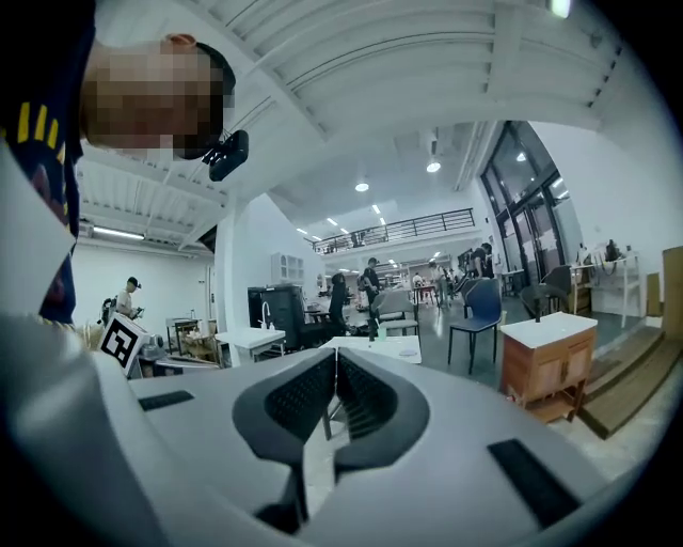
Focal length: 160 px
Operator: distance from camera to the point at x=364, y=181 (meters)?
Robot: 6.243
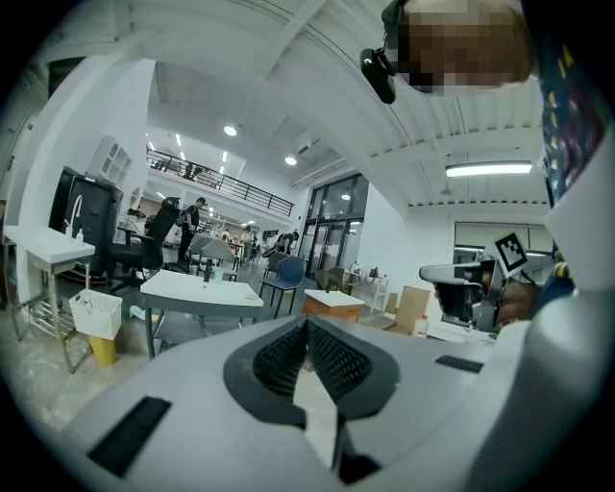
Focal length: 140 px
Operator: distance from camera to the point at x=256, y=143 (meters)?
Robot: 5.820
